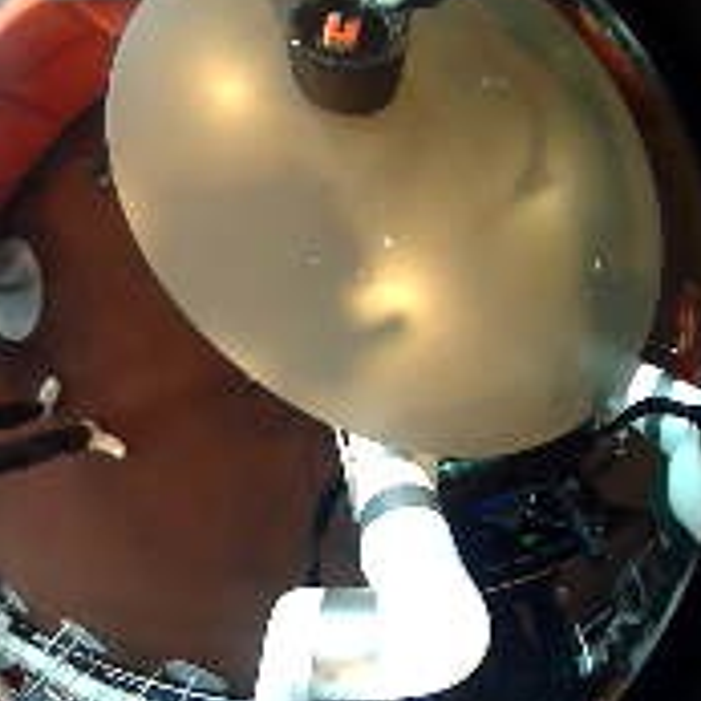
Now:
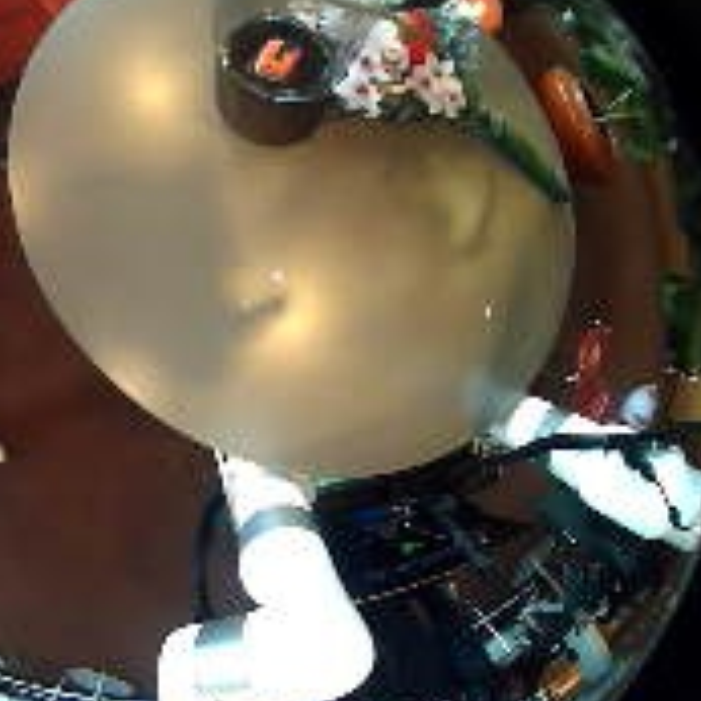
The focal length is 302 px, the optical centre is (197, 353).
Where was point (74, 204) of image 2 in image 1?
[180, 201]
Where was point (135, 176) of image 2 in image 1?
[233, 166]
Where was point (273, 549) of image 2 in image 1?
[398, 526]
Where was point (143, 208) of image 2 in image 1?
[245, 195]
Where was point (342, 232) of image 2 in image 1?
[444, 192]
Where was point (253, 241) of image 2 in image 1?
[357, 211]
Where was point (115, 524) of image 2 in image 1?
[229, 518]
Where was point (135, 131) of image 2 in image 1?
[224, 125]
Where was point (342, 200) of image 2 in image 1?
[438, 159]
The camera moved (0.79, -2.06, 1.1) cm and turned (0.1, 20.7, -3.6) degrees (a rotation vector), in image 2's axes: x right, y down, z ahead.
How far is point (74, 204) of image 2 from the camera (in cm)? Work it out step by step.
In image 1: (180, 201)
Lens distortion: too large to triangulate
Estimated depth ~ 30.2 cm
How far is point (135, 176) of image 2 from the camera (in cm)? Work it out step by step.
In image 1: (233, 166)
Lens distortion: too large to triangulate
Estimated depth ~ 29.4 cm
